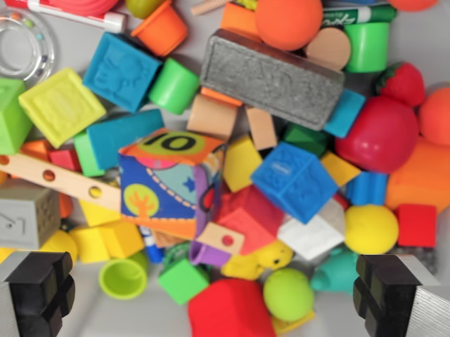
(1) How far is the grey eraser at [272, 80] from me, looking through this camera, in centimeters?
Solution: Depth: 32.4 centimeters.
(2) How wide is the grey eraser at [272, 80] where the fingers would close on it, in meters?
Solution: I'd put it at 0.054 meters.
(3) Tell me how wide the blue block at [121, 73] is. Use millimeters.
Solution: Around 56 millimeters, I'd say.
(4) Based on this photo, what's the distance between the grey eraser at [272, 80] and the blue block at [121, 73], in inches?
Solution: approx 5.6 inches
